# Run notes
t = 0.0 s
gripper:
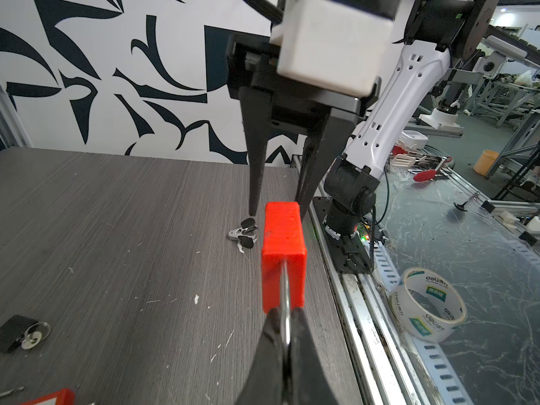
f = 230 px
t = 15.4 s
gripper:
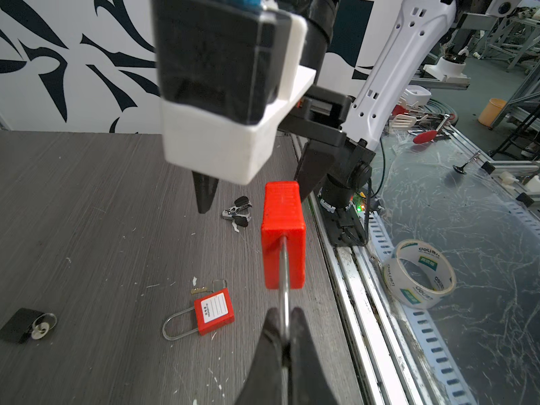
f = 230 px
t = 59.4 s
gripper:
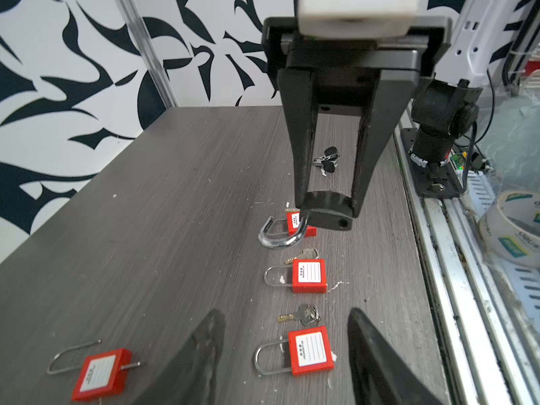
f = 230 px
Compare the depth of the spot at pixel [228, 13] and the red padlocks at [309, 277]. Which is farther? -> spot at pixel [228, 13]
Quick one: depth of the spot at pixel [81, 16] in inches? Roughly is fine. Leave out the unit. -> 22
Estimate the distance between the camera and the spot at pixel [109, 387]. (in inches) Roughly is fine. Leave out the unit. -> 10
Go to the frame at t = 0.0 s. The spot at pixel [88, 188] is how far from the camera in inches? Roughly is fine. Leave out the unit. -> 20
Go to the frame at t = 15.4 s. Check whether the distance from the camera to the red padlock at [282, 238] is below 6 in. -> Yep
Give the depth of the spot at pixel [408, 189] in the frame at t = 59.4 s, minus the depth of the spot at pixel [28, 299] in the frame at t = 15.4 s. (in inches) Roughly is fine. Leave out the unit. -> 3
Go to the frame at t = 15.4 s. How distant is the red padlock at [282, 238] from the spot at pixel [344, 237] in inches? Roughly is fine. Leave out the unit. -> 13
